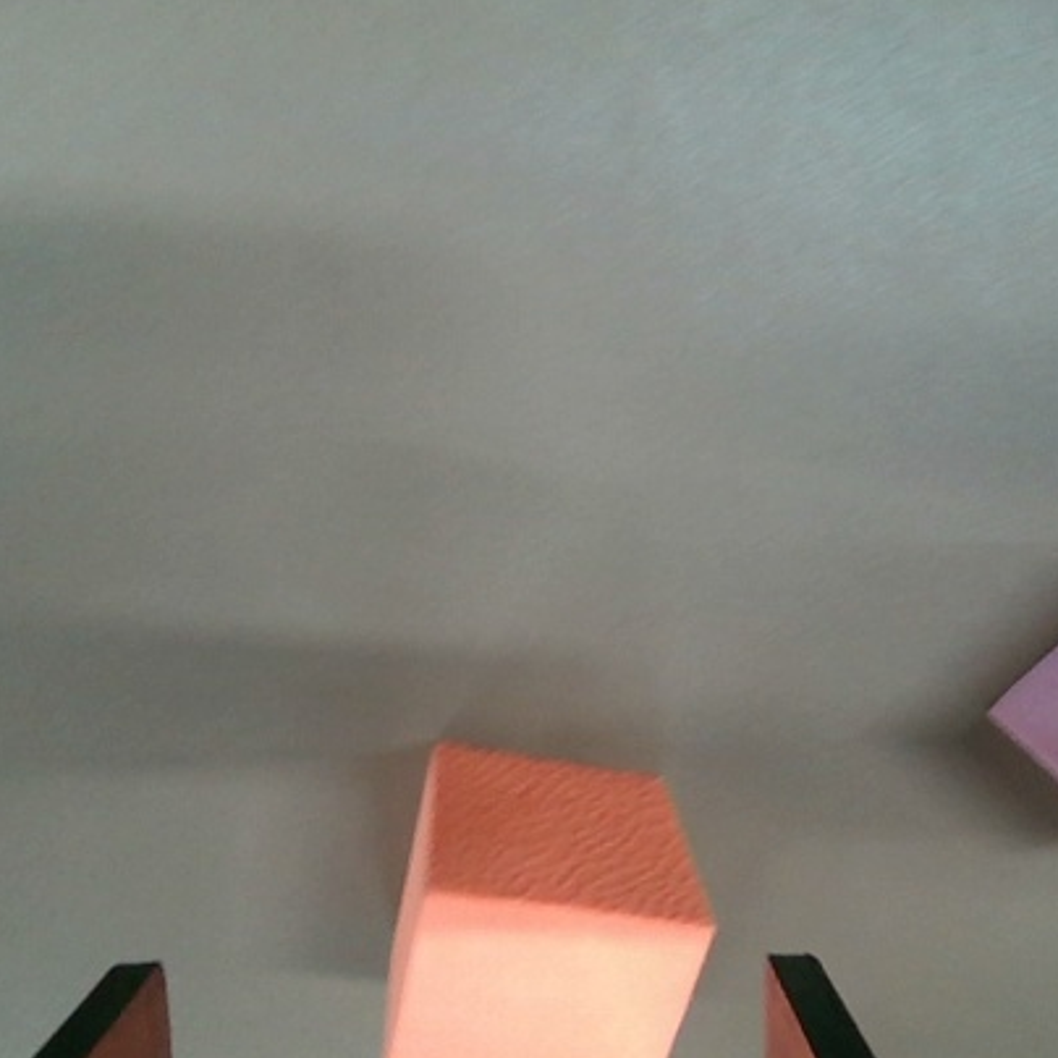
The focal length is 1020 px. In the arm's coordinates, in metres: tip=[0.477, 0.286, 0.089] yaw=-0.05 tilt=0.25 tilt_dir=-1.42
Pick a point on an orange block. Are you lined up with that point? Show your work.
Orange block: pixel (556, 928)
Where the gripper would land: (467, 715)
Gap right in the picture ~ 0.017 m
Gap up in the picture ~ -0.020 m
Picture right, in the arm's axes = (cos(yaw), sin(yaw)) = (cos(-0.05), sin(-0.05)) = (0.999, -0.050)
Picture up, in the arm's axes = (-sin(yaw), cos(yaw)) = (0.050, 0.999)
Move = gap right * picture right + gap up * picture up = 0.017 * (0.999, -0.050) + (-0.020) * (0.050, 0.999) = (0.016, -0.021) m
Goal = tip + move = (0.477, 0.286) + (0.016, -0.021) = (0.493, 0.265) m
Length of the move = sqrt(0.016**2 + (-0.021)**2) = 0.026 m
Lined up (within 0.02 m)? 0.026 >= 0.02, so no
